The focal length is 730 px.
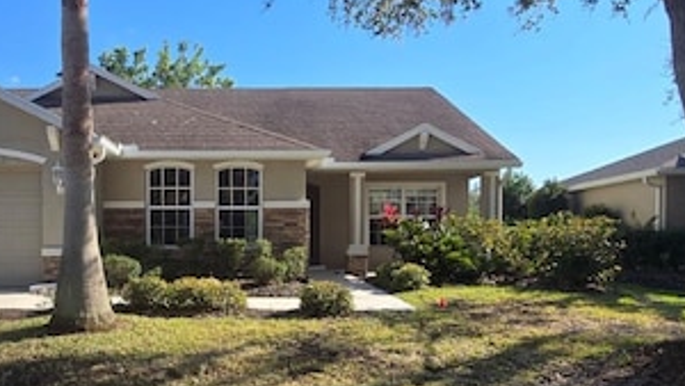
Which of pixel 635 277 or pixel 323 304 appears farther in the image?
pixel 635 277

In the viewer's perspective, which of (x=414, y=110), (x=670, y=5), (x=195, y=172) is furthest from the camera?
(x=414, y=110)

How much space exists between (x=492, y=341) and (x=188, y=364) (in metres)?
3.63

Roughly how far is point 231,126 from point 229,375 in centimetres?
1026

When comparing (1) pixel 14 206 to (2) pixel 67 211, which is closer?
(2) pixel 67 211

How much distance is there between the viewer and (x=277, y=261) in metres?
14.3

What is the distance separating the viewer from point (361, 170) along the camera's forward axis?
58.6ft

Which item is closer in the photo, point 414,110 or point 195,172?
point 195,172

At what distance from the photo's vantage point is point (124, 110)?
1703 cm

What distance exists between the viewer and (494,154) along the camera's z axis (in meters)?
18.3

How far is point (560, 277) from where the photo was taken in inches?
576

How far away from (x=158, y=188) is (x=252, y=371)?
370 inches

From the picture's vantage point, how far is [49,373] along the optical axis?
6213 millimetres

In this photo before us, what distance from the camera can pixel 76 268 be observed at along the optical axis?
321 inches

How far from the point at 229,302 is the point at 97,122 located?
7.64 m

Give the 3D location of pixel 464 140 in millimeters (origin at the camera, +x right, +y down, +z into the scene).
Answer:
(2973, -1272, 19138)

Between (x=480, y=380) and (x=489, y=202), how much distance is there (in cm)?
1266

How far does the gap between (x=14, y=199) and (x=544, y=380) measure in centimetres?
1038

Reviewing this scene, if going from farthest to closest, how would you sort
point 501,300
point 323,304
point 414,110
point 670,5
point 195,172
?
point 414,110 → point 195,172 → point 501,300 → point 323,304 → point 670,5

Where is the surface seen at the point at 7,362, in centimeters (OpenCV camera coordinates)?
(-324, 163, 657)

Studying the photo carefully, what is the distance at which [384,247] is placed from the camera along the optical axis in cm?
1828

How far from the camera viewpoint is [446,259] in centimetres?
1514

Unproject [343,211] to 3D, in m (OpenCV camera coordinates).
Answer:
(-0.04, 0.50, 18.92)
